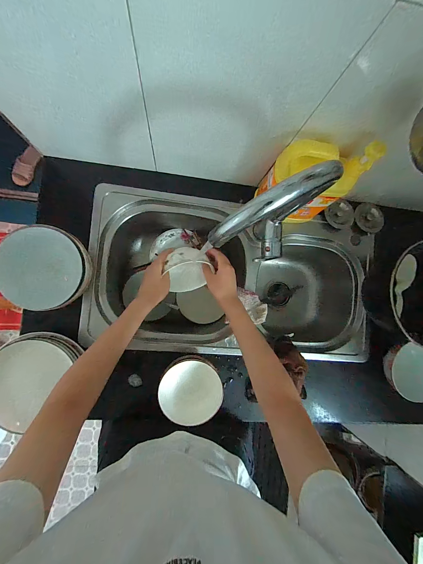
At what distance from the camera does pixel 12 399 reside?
0.47m

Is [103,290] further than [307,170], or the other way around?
[103,290]

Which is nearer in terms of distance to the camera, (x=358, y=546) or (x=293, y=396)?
(x=358, y=546)

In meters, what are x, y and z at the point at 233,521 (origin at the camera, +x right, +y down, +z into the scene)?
(0.022, 0.236, 0.236)

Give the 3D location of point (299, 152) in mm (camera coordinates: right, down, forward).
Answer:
(147, -217, 401)

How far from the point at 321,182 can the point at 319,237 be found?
434mm

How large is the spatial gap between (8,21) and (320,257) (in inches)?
31.18

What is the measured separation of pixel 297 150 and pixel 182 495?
20.23 inches

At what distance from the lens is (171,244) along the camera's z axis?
2.437ft

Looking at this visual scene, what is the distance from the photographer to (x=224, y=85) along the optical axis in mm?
411

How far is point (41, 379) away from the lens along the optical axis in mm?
508

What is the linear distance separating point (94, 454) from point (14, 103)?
705 millimetres

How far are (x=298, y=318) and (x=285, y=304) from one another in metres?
0.06

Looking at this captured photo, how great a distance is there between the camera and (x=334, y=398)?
27.88 inches

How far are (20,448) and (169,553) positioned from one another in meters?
0.21

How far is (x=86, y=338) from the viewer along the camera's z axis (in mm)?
535

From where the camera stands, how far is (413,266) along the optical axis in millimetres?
612

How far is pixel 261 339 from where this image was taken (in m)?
0.44

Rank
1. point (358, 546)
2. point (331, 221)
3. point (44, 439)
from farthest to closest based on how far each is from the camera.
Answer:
point (331, 221) → point (44, 439) → point (358, 546)

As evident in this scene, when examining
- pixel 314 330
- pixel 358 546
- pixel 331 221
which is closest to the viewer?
pixel 358 546

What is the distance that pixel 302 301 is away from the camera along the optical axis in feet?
2.58

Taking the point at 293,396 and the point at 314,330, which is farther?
the point at 314,330

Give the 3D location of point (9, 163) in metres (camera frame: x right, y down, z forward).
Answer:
(-1.043, -0.610, 1.239)
